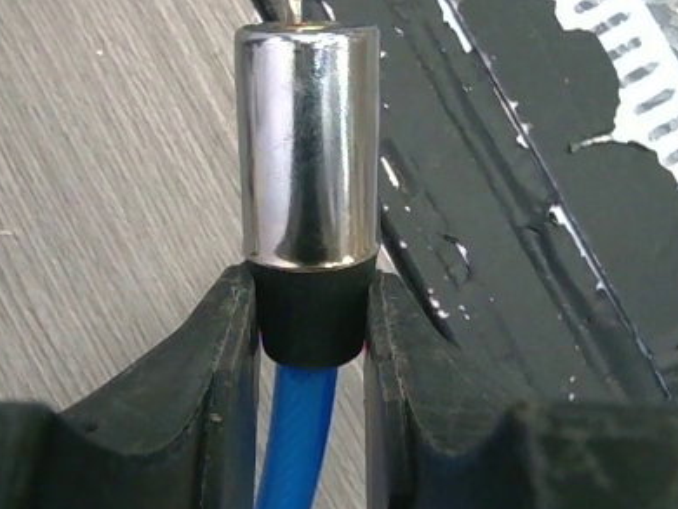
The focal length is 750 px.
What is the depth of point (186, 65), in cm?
27.5
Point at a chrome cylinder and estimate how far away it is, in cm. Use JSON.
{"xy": [308, 101], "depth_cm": 11.7}
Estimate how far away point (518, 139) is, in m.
0.28
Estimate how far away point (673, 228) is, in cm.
27.5
